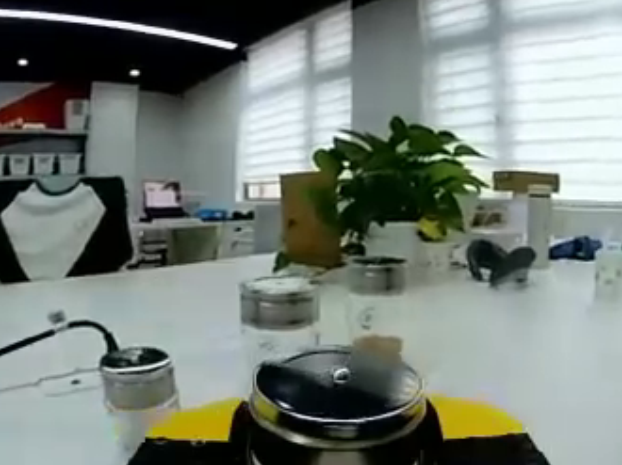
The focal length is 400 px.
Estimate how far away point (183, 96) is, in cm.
505.9
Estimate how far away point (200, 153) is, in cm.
478.8
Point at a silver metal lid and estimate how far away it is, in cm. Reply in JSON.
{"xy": [370, 273], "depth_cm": 33.8}
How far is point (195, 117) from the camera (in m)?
4.897
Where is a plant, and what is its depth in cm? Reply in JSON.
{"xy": [408, 176], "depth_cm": 81.1}
